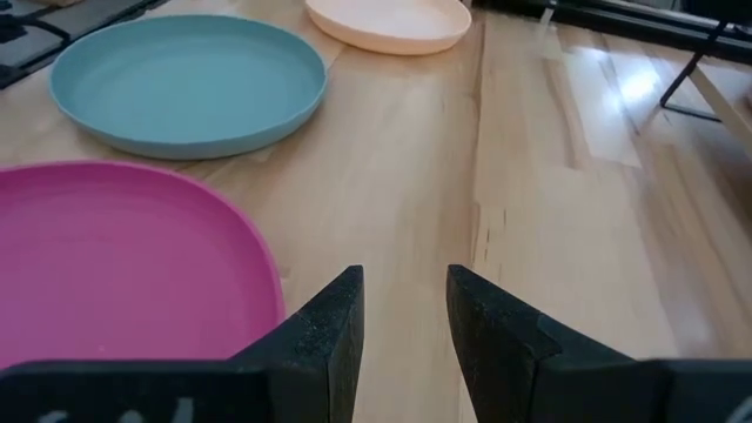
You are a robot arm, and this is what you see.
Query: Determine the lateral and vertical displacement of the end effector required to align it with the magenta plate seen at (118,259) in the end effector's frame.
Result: left by 0.131 m, down by 0.027 m
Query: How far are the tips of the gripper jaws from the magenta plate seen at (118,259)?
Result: 0.148 m
